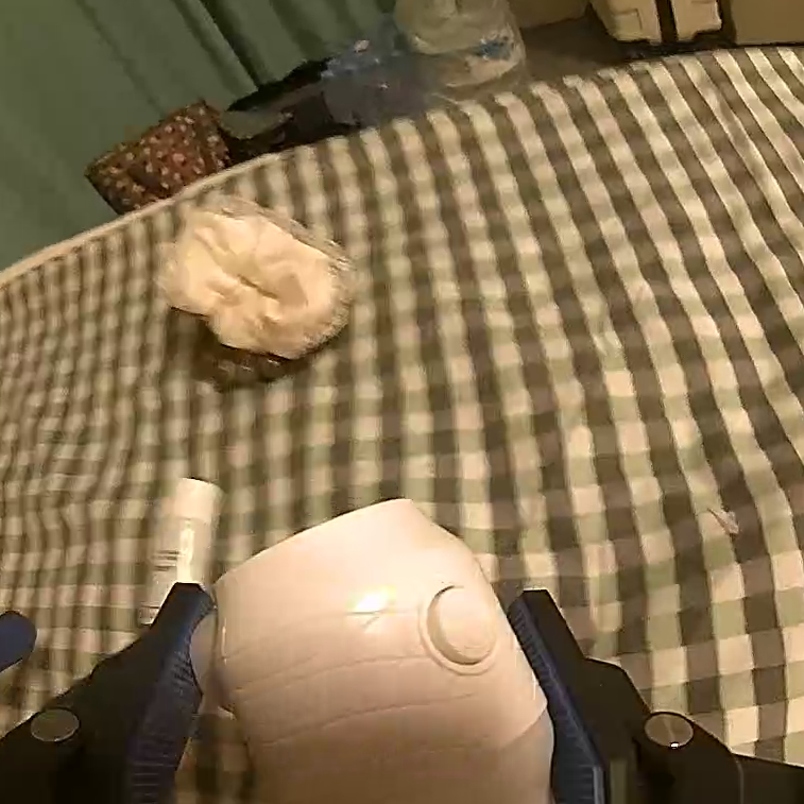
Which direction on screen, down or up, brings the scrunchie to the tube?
down

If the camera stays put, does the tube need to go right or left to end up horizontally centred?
right

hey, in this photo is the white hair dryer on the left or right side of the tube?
right

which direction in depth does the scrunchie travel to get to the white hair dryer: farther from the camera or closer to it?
closer

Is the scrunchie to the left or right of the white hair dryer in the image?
left

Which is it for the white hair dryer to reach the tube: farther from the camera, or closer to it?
farther

